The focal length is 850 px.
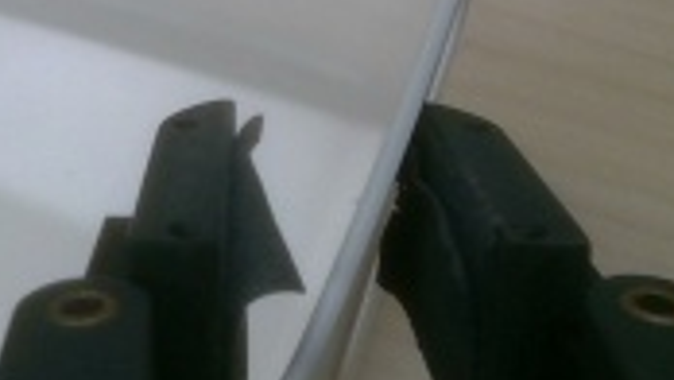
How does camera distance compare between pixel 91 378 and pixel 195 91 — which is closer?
pixel 91 378

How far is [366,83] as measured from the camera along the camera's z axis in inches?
10.14

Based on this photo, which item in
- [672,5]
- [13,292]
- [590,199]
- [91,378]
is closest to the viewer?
[91,378]

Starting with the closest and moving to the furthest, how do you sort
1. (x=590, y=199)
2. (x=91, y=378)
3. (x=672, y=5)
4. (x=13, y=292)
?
(x=91, y=378) < (x=13, y=292) < (x=590, y=199) < (x=672, y=5)

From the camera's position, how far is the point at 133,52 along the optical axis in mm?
267

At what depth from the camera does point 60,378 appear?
6.1cm

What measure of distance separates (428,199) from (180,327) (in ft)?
0.097

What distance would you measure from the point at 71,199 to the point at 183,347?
0.181 m

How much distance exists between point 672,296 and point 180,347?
42mm

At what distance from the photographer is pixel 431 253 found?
8.8cm

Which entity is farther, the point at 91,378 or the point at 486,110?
the point at 486,110

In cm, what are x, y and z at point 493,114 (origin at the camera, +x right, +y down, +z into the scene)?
(4.8, -2.4, 27.1)

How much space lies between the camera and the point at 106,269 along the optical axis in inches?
3.00

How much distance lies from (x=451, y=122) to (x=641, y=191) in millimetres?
181

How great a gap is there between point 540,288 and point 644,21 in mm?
238

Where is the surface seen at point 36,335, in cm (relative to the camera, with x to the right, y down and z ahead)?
(-2.4, 1.1, 6.5)

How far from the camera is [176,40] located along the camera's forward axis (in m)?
0.265

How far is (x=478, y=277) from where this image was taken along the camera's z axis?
0.078m

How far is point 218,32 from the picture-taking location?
0.262 m

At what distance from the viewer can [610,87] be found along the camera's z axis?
0.276m

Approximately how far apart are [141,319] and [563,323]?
37 millimetres

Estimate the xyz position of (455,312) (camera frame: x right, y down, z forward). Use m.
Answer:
(0.011, 0.011, 0.082)
